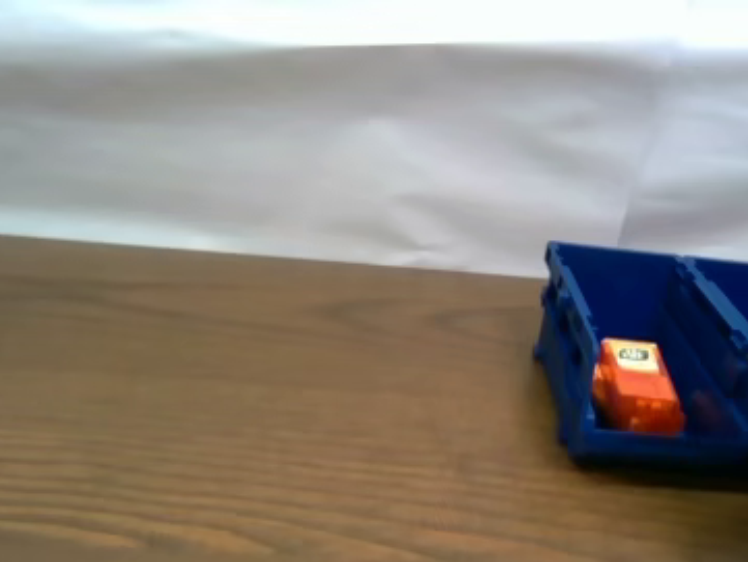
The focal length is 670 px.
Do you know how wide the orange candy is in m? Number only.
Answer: 0.046
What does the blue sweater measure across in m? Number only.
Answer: Not in the image.
